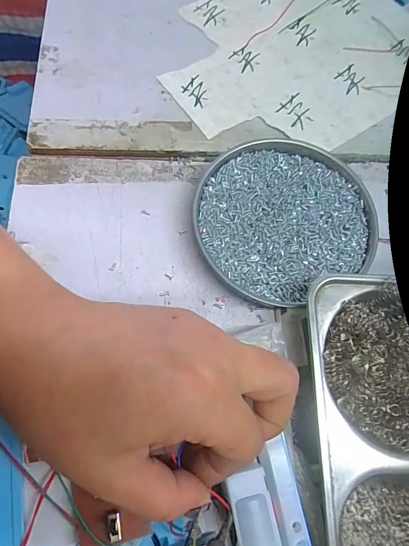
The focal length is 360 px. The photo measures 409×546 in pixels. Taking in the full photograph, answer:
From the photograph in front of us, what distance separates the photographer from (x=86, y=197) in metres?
0.288

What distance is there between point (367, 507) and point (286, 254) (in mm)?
172

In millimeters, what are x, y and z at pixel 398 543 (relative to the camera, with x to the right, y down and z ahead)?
(118, 164, 217)

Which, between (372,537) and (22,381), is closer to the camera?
(22,381)

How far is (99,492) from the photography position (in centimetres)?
13.8

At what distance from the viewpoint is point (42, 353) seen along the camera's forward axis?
134mm

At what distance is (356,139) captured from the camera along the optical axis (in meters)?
0.315

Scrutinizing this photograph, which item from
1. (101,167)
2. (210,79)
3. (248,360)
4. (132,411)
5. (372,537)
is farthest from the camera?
(210,79)

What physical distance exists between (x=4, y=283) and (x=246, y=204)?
18.8 centimetres

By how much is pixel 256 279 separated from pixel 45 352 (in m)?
0.165

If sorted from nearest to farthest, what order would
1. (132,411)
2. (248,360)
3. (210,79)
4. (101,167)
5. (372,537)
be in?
(132,411)
(248,360)
(372,537)
(101,167)
(210,79)

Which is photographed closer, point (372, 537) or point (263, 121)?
point (372, 537)

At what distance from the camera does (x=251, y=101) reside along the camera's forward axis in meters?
0.319

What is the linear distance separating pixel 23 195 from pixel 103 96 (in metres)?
0.110

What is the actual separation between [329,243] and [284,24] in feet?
0.798

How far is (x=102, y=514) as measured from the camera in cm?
17.9

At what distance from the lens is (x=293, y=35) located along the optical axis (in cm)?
35.6

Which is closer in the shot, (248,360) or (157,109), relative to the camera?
(248,360)

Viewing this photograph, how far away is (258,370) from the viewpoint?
0.158 m

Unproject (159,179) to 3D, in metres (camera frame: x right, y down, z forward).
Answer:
(-0.037, -0.078, 0.297)

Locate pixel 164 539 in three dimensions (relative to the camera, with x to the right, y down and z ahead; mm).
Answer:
(-21, 139, 186)

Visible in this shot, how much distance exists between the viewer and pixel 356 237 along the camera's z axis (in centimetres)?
27.1

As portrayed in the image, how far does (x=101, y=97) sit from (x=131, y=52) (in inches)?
2.45
